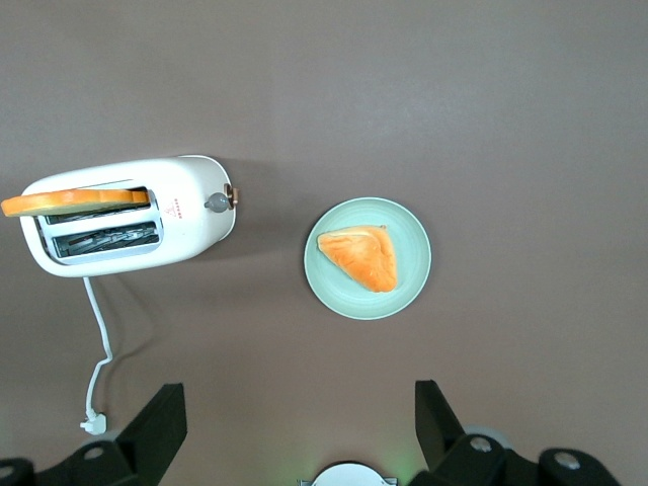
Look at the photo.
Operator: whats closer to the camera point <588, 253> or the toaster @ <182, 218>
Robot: the toaster @ <182, 218>
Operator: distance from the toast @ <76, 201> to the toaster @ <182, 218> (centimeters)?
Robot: 10.8 cm
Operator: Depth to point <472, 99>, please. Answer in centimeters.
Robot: 58.9 cm
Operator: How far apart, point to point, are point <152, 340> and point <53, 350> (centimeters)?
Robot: 17.3 cm
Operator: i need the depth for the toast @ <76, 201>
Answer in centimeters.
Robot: 38.9 cm
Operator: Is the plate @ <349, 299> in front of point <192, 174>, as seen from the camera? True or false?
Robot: false
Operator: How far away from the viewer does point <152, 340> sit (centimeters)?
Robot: 66.5 cm
